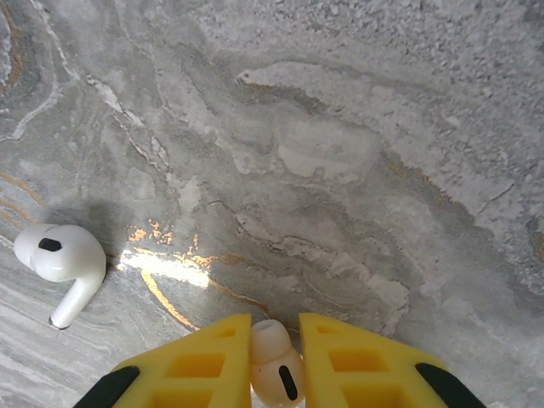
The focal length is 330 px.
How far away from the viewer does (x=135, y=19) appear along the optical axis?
7.8 centimetres

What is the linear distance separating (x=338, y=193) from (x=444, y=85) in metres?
0.035

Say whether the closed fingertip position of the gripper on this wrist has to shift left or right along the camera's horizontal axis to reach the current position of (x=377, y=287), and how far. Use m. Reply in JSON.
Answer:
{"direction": "right", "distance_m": 0.028}

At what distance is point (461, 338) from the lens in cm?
9.3

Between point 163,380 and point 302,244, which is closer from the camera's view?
point 163,380

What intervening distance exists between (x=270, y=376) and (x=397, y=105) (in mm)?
74

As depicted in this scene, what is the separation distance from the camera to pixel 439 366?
0.205 ft

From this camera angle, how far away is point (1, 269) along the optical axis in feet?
0.327

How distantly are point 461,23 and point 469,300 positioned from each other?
0.069m

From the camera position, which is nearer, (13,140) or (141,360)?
(141,360)

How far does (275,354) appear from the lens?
0.086 meters

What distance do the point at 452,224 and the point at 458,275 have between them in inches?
0.58

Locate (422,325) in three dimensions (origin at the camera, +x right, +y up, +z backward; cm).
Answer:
(4.2, -3.4, -9.3)

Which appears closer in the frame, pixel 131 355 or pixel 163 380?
pixel 163 380

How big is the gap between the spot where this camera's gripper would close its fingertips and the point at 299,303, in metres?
0.010

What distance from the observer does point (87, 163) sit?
89mm

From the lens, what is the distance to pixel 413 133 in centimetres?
8.0

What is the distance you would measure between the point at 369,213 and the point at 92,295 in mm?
81

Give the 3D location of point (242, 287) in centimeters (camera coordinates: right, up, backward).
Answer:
(-0.9, -2.4, -9.4)

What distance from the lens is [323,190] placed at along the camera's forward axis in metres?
0.085

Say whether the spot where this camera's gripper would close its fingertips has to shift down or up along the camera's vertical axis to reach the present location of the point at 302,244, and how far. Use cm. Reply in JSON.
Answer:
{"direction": "up", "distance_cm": 2.5}

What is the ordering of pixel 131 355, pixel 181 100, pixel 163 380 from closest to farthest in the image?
pixel 163 380
pixel 181 100
pixel 131 355

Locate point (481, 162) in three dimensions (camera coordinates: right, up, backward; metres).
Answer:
(0.050, 0.010, -0.080)

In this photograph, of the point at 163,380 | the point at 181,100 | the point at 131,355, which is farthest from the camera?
the point at 131,355

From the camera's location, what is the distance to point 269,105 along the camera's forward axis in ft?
0.265

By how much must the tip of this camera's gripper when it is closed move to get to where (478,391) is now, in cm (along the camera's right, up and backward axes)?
(5.9, -2.0, -0.3)

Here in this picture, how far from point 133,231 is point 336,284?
0.058 metres
